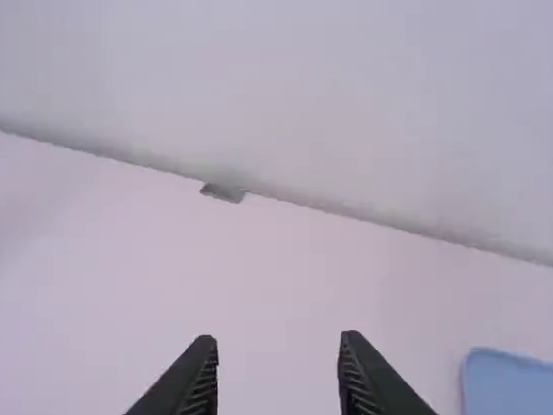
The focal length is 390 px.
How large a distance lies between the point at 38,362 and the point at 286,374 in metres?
0.25

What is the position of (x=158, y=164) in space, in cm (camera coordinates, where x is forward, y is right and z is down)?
(67.0, -20.1, -7.3)

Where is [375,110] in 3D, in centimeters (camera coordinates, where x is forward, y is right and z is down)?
(50.1, 12.7, -12.4)

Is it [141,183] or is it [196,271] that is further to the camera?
[141,183]

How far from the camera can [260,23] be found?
18.80 inches

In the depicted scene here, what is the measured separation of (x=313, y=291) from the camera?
1.567 feet

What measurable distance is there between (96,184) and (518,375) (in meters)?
0.60

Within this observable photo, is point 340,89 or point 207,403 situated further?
point 340,89

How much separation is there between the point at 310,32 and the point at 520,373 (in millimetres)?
445

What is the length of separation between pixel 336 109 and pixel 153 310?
0.34m

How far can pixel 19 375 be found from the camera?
0.38 metres

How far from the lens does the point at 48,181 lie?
0.60 m

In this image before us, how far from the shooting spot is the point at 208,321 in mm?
435

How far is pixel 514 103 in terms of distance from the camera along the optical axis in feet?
1.46

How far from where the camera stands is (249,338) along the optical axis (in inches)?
16.66

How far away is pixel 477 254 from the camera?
1.797ft

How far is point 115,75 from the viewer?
586 mm

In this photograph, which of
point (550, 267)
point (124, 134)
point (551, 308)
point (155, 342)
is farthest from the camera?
point (124, 134)

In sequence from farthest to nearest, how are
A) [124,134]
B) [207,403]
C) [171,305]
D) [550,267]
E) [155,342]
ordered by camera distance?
[124,134], [550,267], [171,305], [155,342], [207,403]

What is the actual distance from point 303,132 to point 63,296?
0.36m

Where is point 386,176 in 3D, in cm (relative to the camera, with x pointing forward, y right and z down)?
(55.3, 15.5, -4.4)

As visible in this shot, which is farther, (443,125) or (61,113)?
(61,113)

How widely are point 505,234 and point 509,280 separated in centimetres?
7.1
